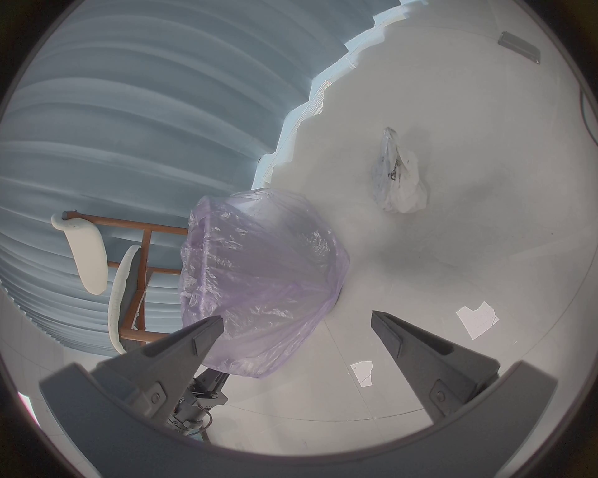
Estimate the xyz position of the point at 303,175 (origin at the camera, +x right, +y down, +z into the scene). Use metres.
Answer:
(0.013, -0.177, 0.442)

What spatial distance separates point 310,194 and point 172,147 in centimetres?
48.2

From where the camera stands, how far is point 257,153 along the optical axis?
0.579m

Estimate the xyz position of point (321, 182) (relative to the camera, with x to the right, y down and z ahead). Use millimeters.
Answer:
(56, -138, 383)

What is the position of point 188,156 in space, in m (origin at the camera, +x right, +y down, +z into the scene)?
(-0.372, -0.277, 0.443)

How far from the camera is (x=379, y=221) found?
0.258m

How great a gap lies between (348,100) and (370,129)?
155mm

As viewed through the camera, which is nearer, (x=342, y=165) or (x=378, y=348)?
(x=378, y=348)

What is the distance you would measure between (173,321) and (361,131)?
1878 millimetres

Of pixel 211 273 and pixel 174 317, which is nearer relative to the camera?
pixel 211 273

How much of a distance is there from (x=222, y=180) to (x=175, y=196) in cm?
21.2

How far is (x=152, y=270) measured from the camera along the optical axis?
0.653m

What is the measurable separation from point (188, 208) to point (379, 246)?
0.669 m

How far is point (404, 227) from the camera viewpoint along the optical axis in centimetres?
22.3

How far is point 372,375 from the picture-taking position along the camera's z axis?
205 mm

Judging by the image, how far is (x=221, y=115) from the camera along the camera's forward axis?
0.378 m

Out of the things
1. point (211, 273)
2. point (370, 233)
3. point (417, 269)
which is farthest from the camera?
point (370, 233)

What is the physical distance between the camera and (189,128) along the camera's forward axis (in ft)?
1.361

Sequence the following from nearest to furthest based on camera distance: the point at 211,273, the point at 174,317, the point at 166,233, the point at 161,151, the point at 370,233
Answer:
1. the point at 211,273
2. the point at 370,233
3. the point at 161,151
4. the point at 166,233
5. the point at 174,317

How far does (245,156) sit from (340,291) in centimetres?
58.9

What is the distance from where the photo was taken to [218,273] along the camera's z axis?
11.7cm

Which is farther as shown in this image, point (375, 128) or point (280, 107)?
point (280, 107)

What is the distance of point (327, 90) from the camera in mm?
432
